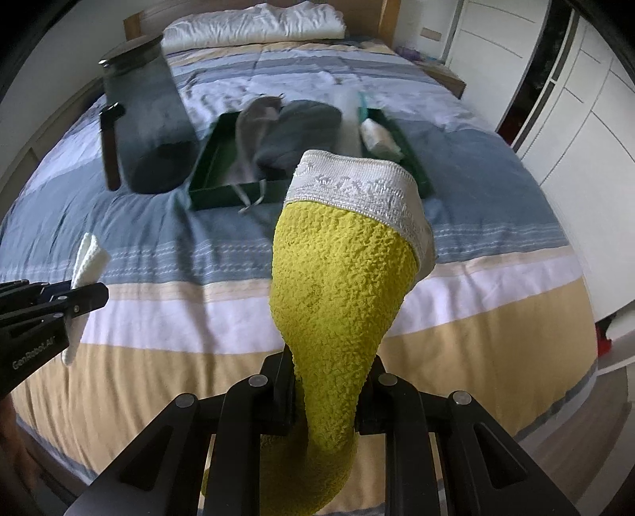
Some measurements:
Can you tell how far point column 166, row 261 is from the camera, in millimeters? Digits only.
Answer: 254
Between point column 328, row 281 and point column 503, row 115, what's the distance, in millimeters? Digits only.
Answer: 1852
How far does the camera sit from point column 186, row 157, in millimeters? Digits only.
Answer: 320
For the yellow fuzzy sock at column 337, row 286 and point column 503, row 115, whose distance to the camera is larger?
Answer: point column 503, row 115
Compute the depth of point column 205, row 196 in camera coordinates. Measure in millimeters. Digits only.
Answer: 269
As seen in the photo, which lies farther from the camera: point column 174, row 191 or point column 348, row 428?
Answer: point column 174, row 191
